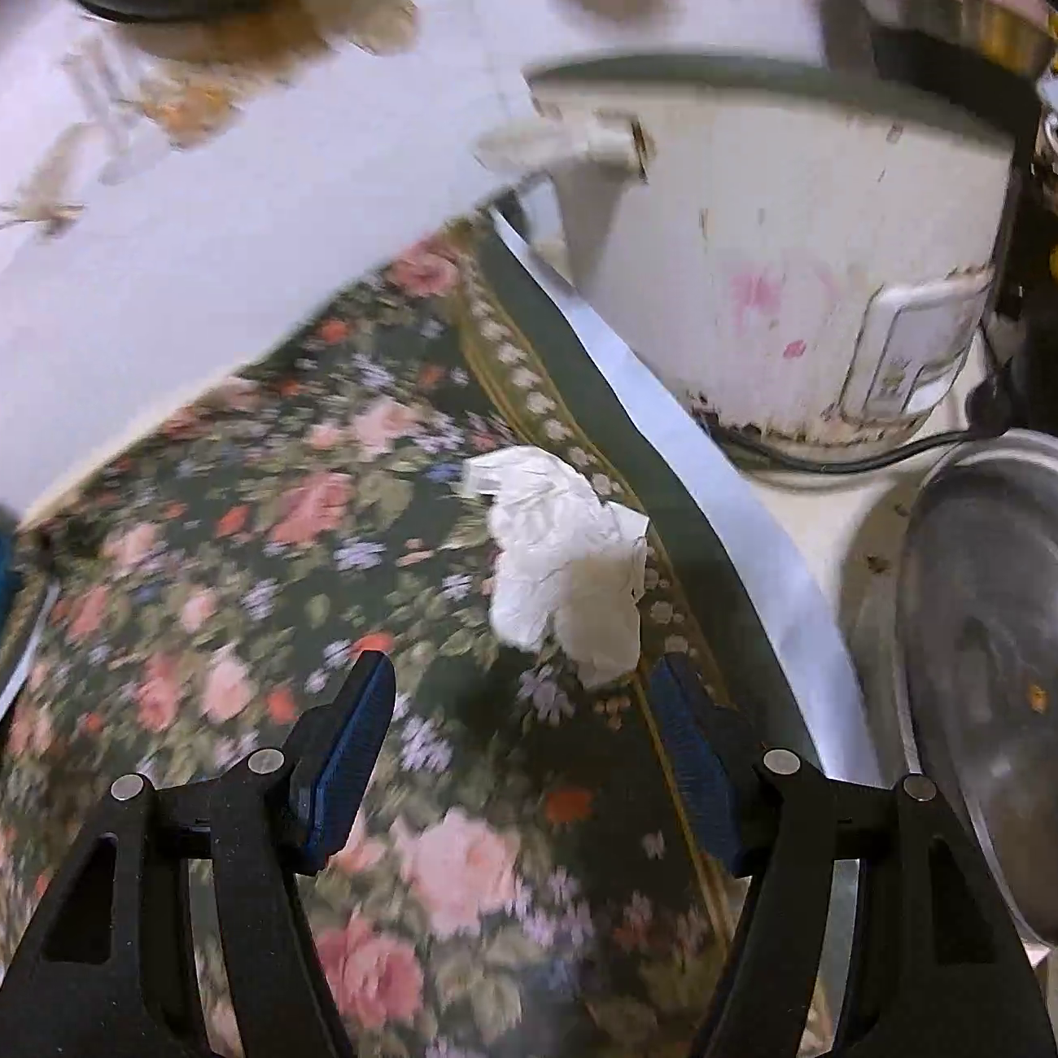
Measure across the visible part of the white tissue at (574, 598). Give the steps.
Real span ≈ 10.7 cm
Edges: (543, 451), (593, 687)
Apparent span = √((593 − 543)² + (687 − 451)²) = 241 px
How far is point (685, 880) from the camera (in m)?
0.152
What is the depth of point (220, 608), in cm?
27.5
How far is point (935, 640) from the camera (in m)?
0.111
